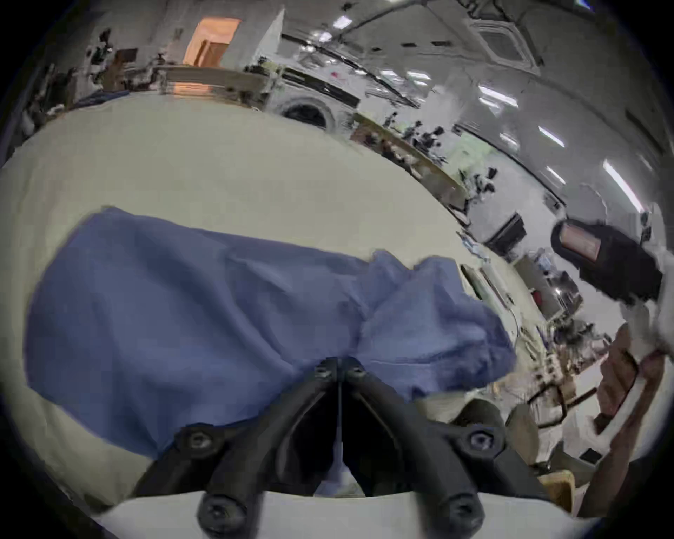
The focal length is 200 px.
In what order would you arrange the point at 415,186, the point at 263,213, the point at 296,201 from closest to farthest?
the point at 263,213 → the point at 296,201 → the point at 415,186

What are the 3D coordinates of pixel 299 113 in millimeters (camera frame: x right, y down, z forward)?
(-254, -1043, 1055)

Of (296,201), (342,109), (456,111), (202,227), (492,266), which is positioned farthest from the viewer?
(456,111)

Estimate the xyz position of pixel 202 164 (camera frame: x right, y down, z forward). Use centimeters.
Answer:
(-18.2, -14.3, 20.6)

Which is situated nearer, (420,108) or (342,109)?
(342,109)

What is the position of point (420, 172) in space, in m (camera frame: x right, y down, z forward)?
(1.846, -2.177, 3.896)

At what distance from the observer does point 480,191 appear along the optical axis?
2960 mm

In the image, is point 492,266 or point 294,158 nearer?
point 294,158

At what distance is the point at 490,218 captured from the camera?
3723mm

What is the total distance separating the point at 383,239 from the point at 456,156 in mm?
5393

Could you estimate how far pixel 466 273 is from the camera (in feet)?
1.35

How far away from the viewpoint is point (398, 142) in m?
1.35

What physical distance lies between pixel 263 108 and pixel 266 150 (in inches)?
41.73

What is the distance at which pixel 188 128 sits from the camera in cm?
25.9

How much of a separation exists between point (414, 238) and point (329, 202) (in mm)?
184

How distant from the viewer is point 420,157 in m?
1.49

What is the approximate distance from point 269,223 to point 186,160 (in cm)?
16.8

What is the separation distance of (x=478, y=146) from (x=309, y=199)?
5.49 metres

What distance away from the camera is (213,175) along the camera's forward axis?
0.20m

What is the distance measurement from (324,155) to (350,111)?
1037mm

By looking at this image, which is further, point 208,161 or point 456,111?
point 456,111

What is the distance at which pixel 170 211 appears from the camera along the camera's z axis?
0.14 meters

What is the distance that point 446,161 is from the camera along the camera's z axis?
379.1 cm
